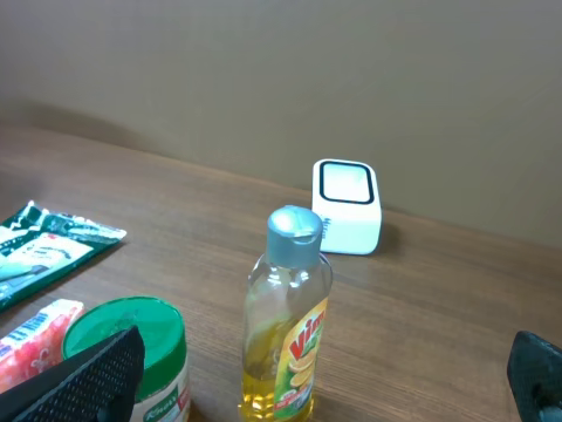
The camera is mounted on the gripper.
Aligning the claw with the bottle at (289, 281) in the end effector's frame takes 21 mm left and 52 mm down.
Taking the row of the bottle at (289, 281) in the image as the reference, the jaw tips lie below it.
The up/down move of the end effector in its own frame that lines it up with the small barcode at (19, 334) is 106 mm down.
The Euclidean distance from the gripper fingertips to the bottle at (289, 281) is 117 mm.
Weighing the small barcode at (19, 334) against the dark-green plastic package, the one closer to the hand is the small barcode.
